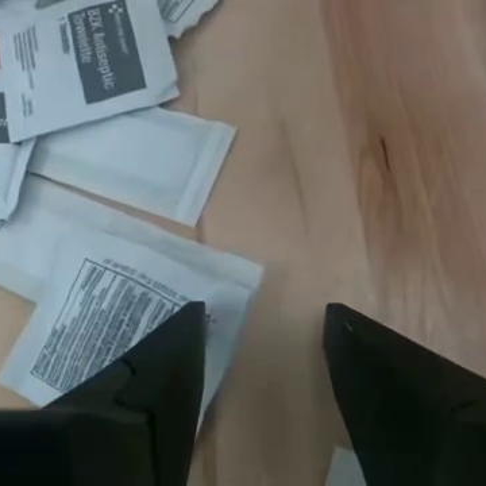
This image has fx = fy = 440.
what's the forward distance to the square printed packet seen at 123,317 from the fingertips along the tool axis
Give it in cm. Format: JSON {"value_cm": 0.7}
Operator question: is the square printed packet seen at 123,317 on the right of the gripper? Format: JSON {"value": false}
In the wrist-mounted camera's picture, how far above or below the tool's aim does the plain white packet seen at 135,154 appear (cm)? Format: JSON Use signs: + is up. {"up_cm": 3.4}
Robot self-check: advance 2.7 cm in gripper direction; still short of the plain white packet seen at 135,154? Format: JSON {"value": true}
To center the gripper on the plain white packet seen at 135,154, go left or right? Format: JSON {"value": "left"}
